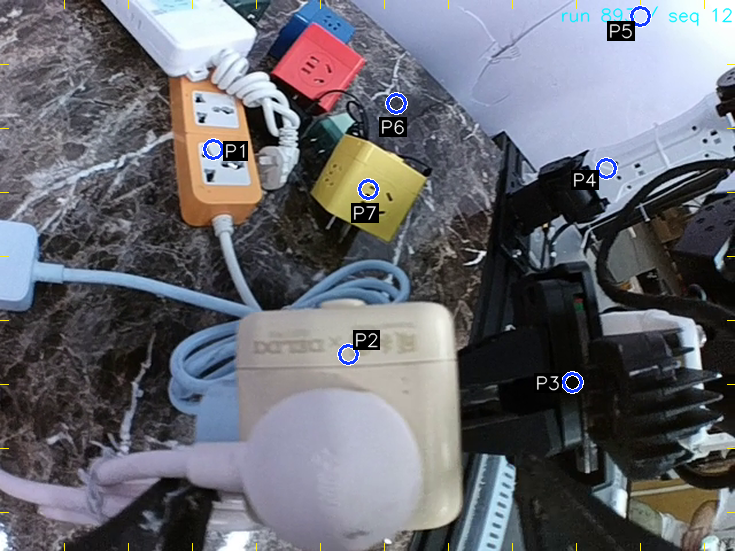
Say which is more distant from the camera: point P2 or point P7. Point P7.
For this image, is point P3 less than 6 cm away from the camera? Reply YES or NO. NO.
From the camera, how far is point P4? Somewhere near 39.6 cm.
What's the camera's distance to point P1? The depth is 24.3 cm.
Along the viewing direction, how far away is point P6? 46.9 cm, roughly.
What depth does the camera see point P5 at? It's about 42.5 cm away.
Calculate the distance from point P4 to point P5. That's roughly 33.4 cm.
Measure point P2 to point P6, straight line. Looks like 44.9 cm.
